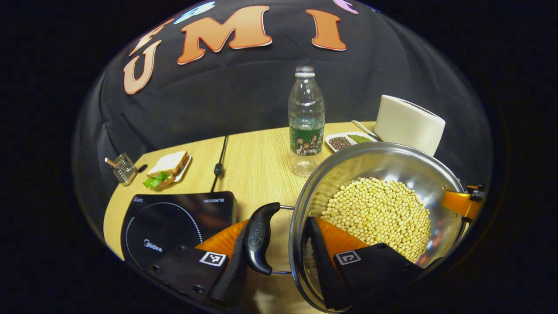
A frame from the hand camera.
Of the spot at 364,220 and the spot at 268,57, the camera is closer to the spot at 364,220.
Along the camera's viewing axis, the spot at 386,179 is 170 mm out.
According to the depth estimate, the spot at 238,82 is 364 mm from the camera.
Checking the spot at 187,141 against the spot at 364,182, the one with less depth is the spot at 364,182.
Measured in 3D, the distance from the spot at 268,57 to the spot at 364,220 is 505 mm.
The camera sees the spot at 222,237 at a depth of 89 mm.
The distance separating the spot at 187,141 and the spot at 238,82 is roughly 313 mm.
